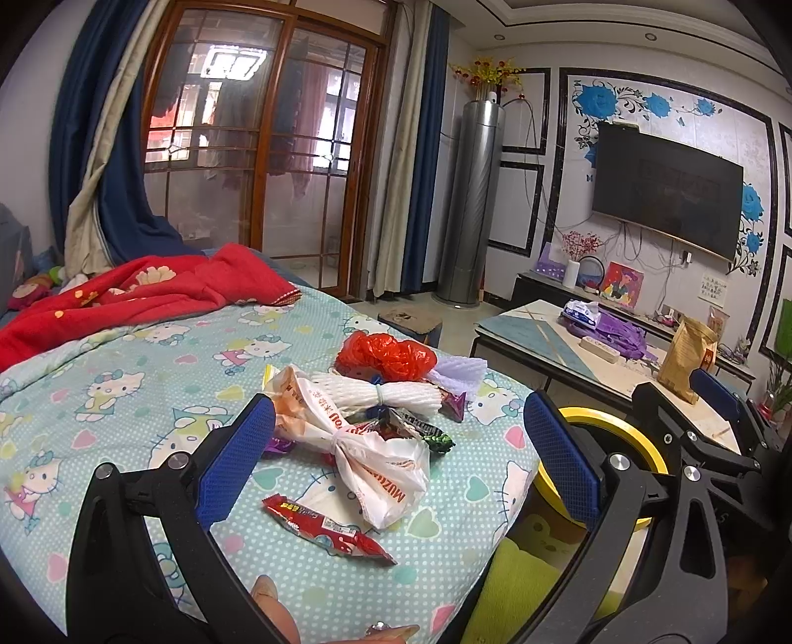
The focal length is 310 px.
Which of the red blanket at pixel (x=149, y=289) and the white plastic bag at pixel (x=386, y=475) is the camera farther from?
the red blanket

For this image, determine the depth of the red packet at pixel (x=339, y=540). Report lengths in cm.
17.3 centimetres

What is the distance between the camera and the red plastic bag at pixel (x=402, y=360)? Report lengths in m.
0.364 metres

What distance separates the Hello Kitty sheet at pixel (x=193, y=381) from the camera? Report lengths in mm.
332 millimetres

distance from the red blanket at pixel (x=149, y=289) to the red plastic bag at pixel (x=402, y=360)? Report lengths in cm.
51.2 centimetres

